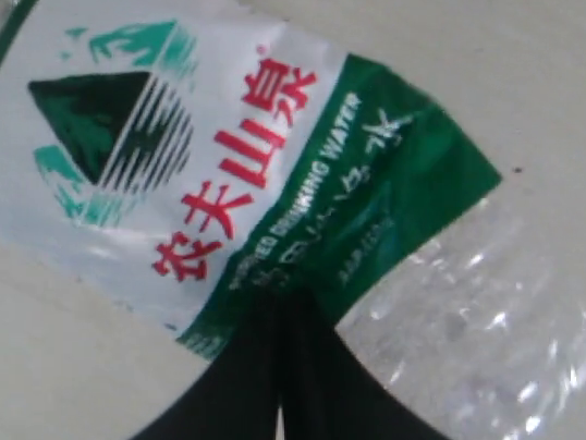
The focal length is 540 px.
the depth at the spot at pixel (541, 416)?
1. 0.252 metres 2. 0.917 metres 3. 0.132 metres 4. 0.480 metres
3. 0.132 metres

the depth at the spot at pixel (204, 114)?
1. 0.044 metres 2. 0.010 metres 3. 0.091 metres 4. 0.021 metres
3. 0.091 metres

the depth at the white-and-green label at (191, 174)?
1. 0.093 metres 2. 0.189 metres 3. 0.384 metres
1. 0.093 metres

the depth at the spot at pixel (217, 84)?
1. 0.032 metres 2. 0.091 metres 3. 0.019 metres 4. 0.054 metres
2. 0.091 metres

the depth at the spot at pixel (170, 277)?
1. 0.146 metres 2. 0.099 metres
2. 0.099 metres

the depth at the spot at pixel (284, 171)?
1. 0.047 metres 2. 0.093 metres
2. 0.093 metres

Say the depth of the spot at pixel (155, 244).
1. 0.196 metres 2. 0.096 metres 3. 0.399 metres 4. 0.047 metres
2. 0.096 metres

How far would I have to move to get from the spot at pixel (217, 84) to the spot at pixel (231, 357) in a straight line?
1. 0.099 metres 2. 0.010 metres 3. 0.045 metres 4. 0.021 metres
3. 0.045 metres

